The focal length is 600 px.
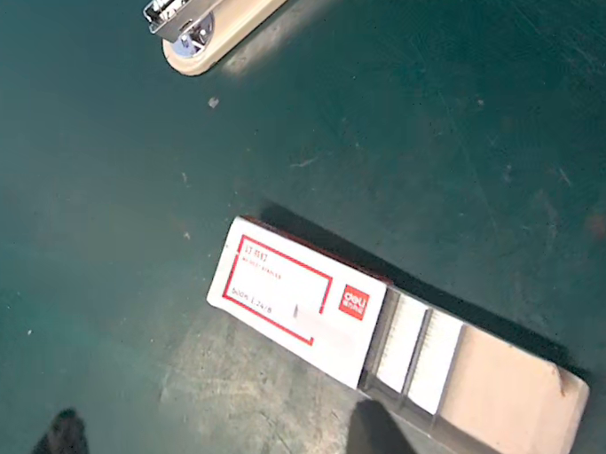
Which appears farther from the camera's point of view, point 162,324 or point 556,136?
point 162,324

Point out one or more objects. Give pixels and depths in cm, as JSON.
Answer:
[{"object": "staples", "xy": [420, 354], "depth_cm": 24.2}, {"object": "beige tray", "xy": [506, 413], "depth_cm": 23.2}]

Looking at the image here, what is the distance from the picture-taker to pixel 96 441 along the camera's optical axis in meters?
0.317

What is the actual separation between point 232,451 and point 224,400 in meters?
0.019

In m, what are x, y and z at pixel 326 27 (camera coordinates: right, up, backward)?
(0.010, 0.085, -0.265)

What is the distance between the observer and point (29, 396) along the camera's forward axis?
0.342 meters

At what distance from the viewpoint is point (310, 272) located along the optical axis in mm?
251

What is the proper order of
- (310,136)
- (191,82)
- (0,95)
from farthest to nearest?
1. (0,95)
2. (191,82)
3. (310,136)

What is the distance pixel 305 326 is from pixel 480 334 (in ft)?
0.207

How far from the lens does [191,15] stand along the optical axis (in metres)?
0.272

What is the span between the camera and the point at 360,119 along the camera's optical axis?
25.7 cm

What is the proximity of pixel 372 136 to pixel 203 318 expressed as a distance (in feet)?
0.369

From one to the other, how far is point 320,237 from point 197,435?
0.341 feet

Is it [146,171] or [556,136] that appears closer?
[556,136]

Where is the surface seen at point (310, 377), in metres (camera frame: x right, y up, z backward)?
(0.001, -0.055, -0.266)

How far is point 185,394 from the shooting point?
0.294 metres

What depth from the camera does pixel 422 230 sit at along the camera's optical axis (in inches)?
9.68

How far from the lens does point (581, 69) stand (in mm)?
222
